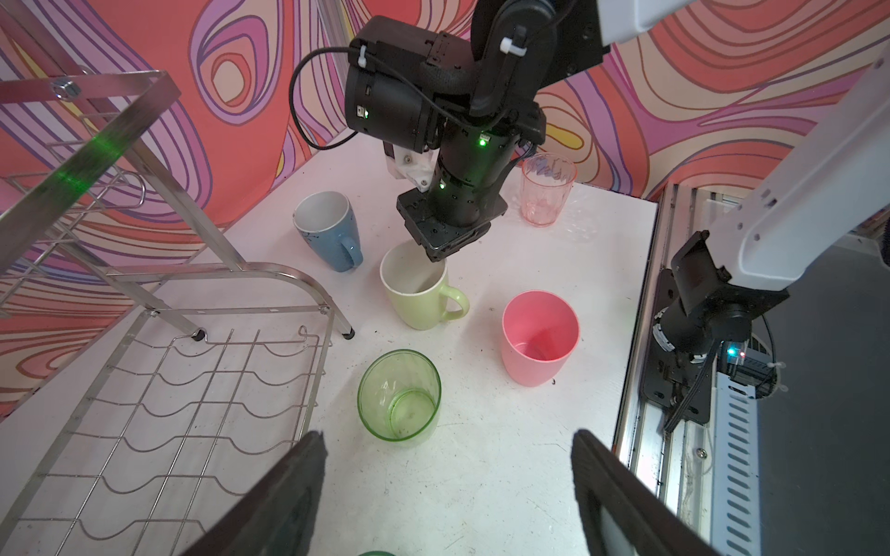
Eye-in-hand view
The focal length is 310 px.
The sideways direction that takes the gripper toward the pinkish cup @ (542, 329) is right.
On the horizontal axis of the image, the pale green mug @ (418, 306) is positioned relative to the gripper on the left.
